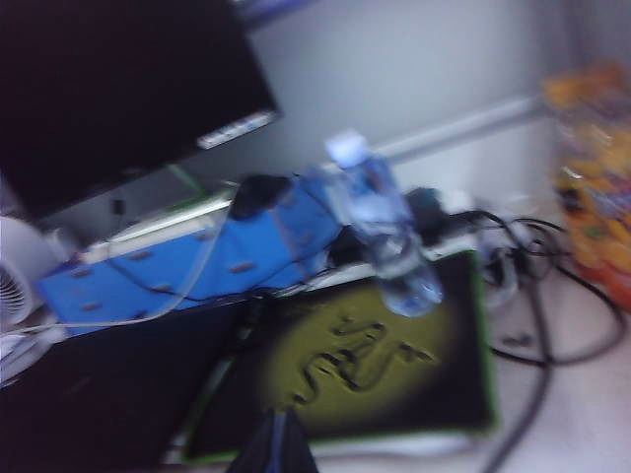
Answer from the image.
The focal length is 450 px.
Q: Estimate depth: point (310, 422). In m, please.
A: The estimated depth of point (310, 422) from the camera is 0.373 metres.
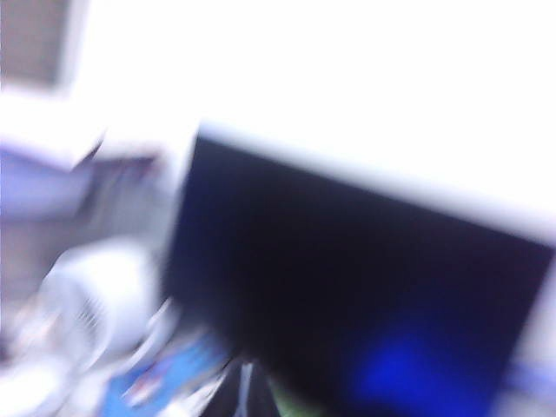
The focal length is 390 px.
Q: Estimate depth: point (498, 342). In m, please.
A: The estimated depth of point (498, 342) from the camera is 0.415 metres.
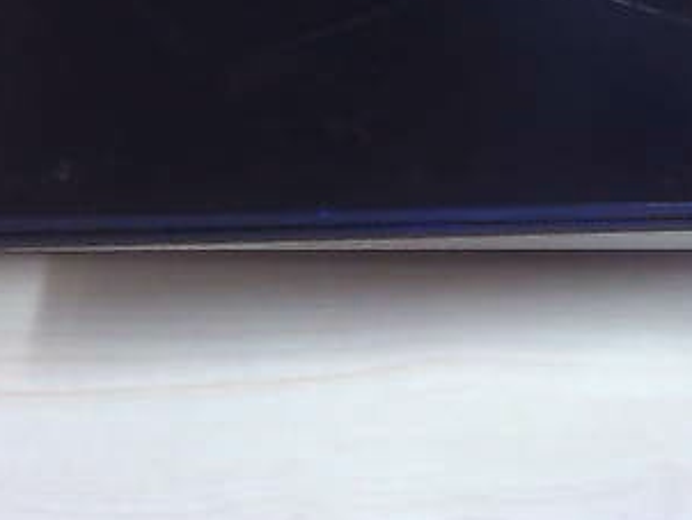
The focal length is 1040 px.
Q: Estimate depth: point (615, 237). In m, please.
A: The estimated depth of point (615, 237) from the camera is 0.263 metres.
